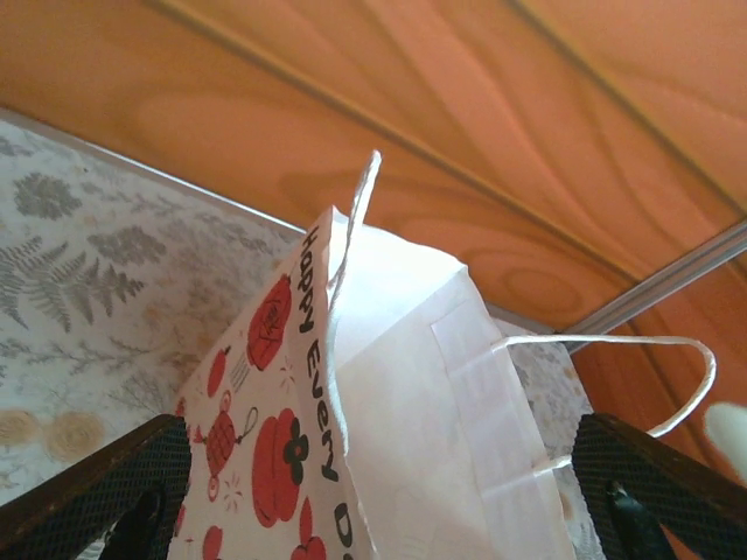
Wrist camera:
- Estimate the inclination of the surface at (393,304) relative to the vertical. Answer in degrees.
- 1°
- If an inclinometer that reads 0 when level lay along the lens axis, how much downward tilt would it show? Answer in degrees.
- 36°
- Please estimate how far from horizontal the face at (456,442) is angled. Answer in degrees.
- 87°
